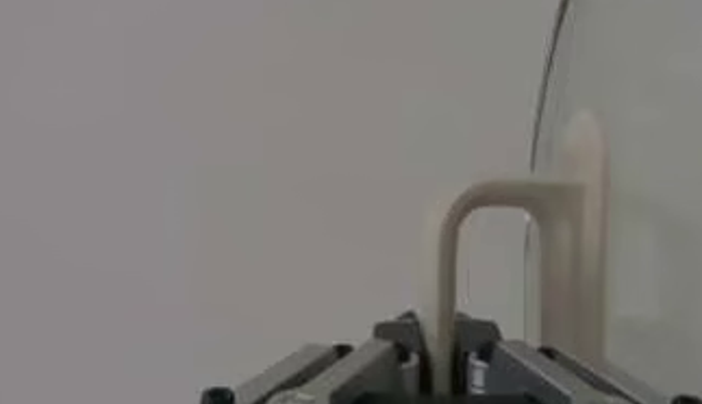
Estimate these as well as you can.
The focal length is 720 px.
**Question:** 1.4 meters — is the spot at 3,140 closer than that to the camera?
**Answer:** Yes

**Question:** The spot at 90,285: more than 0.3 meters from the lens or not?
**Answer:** Yes

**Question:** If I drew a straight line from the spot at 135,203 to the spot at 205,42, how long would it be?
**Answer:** 0.159 meters

